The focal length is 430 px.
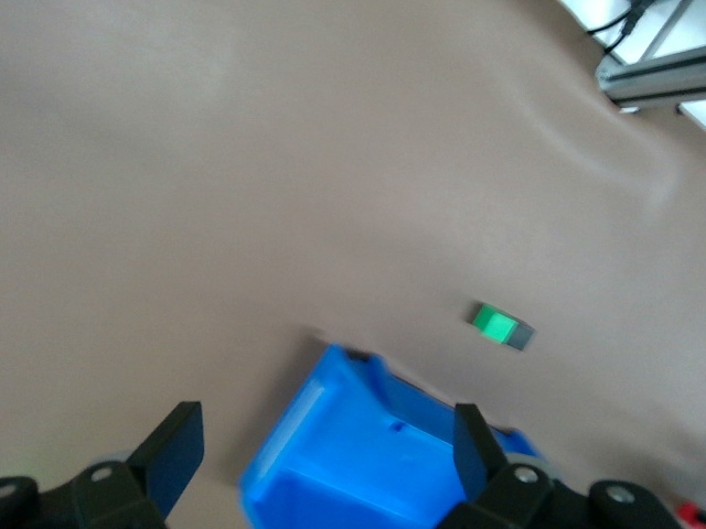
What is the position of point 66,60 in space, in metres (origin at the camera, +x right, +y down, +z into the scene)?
(-0.316, -0.228, 0.463)

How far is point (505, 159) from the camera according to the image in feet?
1.777

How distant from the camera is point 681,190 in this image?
57.8cm

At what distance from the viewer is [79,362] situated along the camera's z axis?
0.558 metres

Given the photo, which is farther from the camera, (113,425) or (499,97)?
(113,425)

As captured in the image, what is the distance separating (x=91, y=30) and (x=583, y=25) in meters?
0.561

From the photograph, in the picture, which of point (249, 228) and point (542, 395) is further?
point (542, 395)

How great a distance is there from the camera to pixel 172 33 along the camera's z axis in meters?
0.466

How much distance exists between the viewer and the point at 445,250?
1.862 ft

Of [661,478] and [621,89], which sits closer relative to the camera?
[621,89]

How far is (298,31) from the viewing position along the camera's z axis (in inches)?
18.81

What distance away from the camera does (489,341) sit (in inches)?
24.07

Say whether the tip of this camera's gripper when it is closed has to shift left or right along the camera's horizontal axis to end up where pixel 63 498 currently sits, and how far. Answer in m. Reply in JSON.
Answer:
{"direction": "left", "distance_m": 0.061}

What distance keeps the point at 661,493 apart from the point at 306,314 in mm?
686

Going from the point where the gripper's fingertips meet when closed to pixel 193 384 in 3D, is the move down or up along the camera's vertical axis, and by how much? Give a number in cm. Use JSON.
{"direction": "down", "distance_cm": 9.5}

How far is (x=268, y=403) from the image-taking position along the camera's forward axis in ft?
1.978

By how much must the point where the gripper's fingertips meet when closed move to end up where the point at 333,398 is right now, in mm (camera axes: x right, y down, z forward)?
(-22, 121, 441)

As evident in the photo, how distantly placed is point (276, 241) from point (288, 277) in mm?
49

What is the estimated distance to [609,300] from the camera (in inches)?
24.14

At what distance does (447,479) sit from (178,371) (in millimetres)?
439

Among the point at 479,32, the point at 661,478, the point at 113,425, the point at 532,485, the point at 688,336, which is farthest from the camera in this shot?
the point at 661,478

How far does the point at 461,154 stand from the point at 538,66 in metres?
0.138

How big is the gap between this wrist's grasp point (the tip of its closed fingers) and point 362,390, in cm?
31.9

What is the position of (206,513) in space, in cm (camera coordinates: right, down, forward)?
(-22.7, 37.1, 64.5)

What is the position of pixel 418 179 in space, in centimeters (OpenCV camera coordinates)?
(7.8, -11.3, 53.7)

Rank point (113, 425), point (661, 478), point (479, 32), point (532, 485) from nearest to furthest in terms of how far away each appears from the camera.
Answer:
point (532, 485) < point (479, 32) < point (113, 425) < point (661, 478)

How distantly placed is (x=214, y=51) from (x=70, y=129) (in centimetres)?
18.7
